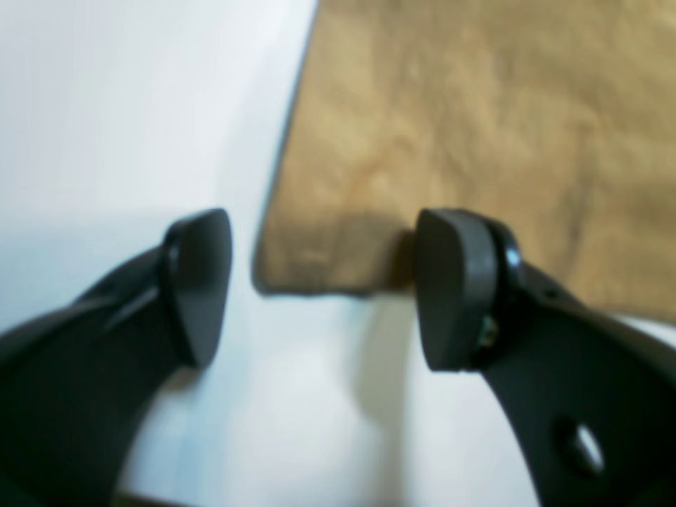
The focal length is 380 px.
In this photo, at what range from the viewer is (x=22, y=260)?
0.11m

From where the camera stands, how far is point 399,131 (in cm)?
13.1

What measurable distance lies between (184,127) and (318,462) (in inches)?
4.67

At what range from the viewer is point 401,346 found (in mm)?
131

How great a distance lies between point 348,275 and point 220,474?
0.261 feet

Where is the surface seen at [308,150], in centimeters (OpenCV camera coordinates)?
(-0.9, -3.3, 12.3)

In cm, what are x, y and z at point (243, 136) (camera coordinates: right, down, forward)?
(-3.0, -3.7, 11.9)

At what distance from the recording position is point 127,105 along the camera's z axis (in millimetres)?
114

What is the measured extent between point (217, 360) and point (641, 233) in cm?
15.8

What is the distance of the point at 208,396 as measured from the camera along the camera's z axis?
0.407 feet

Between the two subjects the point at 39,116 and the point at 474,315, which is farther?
the point at 39,116

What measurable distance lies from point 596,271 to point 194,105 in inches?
5.86

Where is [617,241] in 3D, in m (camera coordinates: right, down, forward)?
(0.102, -0.004, 0.142)

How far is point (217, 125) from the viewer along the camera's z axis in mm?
118

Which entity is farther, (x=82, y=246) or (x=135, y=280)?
(x=82, y=246)

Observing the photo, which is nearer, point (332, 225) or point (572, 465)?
point (572, 465)

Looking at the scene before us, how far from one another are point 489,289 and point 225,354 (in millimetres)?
85

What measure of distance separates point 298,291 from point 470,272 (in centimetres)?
6.2

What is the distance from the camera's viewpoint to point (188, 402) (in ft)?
0.41

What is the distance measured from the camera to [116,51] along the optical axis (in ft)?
0.37

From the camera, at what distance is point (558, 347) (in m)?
0.07
